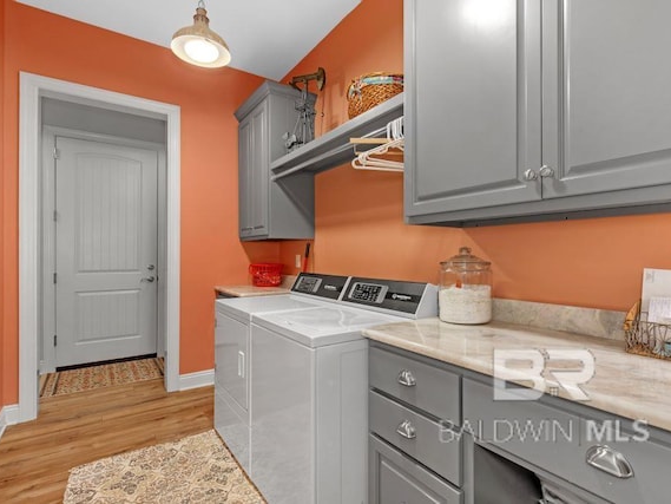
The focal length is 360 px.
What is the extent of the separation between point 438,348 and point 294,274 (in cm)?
225

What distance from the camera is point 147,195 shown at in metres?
4.13

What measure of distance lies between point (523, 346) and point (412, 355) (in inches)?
13.5

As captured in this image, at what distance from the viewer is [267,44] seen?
289cm

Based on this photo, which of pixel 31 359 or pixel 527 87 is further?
pixel 31 359

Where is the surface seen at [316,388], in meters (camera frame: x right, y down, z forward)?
(-0.07, 0.49, 1.31)

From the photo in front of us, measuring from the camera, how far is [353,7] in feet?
8.03

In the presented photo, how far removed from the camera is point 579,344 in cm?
110

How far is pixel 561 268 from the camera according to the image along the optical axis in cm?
131

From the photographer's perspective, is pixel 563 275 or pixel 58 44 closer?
pixel 563 275

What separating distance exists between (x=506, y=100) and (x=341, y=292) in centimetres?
137

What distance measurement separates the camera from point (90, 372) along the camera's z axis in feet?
12.0

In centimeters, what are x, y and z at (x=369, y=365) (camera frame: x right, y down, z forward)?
(13, 43, 138)

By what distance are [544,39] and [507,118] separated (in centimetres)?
22

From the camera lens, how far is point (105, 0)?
97.0 inches

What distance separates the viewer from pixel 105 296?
13.0ft

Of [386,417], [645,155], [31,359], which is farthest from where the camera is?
[31,359]

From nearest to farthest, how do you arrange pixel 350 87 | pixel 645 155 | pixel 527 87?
1. pixel 645 155
2. pixel 527 87
3. pixel 350 87

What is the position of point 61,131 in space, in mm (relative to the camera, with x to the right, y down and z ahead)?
(-2723, -1200, 3739)

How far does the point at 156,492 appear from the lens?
1.79 metres

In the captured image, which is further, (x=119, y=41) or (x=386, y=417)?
(x=119, y=41)

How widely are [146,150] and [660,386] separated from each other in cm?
460

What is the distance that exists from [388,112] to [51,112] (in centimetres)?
342
